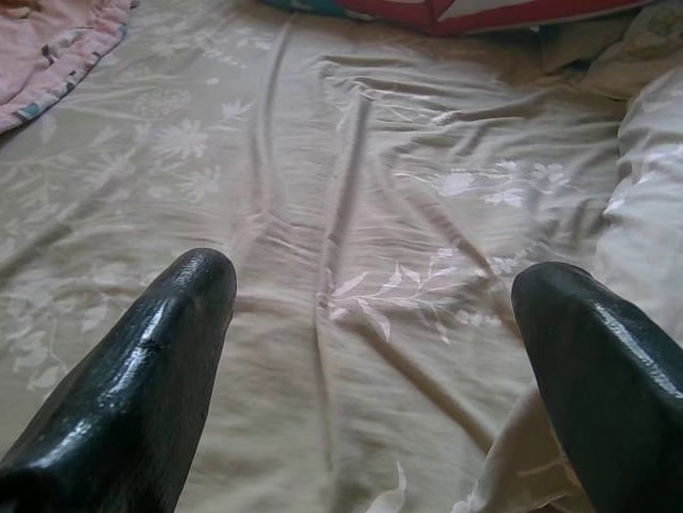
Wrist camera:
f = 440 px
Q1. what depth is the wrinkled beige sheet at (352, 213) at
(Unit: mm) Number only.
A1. 514

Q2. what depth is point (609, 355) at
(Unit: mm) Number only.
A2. 67

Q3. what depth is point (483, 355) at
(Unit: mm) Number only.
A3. 391

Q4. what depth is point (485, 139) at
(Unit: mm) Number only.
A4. 618

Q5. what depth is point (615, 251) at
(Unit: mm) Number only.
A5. 385

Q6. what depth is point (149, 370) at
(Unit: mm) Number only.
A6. 60

